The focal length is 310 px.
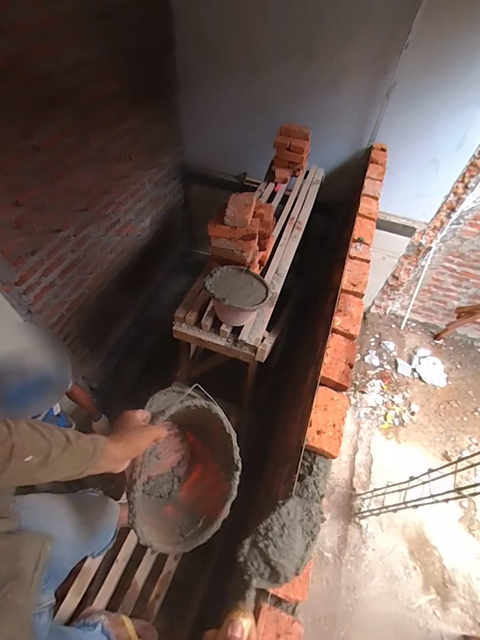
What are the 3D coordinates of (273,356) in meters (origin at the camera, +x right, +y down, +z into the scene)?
(0.232, 0.252, 2.127)

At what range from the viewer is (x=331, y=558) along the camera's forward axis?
75.88 inches

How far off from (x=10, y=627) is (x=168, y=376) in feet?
7.601

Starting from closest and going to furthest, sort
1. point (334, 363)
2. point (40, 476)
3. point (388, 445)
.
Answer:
1. point (40, 476)
2. point (334, 363)
3. point (388, 445)

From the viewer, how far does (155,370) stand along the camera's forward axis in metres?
2.634

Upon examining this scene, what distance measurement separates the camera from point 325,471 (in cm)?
87.5

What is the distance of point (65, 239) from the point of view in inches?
67.02

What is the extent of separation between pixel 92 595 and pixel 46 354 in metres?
1.171

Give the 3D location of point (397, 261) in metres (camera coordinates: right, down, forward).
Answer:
(1.337, -0.497, 2.594)

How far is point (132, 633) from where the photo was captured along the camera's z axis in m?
0.904

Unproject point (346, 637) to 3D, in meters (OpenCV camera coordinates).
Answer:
(0.599, 1.791, 1.724)

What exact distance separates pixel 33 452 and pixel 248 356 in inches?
35.58

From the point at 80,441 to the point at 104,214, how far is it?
68.50 inches

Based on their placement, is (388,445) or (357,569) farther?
(388,445)

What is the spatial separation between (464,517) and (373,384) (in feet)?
3.340

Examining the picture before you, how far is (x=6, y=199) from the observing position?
1324 mm

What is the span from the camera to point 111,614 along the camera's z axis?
943mm

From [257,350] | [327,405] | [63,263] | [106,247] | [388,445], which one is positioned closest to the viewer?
[327,405]

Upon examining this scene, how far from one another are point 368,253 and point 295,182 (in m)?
0.937

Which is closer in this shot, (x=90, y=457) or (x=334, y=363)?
(x=90, y=457)

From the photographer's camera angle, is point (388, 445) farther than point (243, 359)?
Yes

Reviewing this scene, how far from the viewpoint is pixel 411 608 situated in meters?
1.784

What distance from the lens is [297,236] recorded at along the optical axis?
5.420 feet
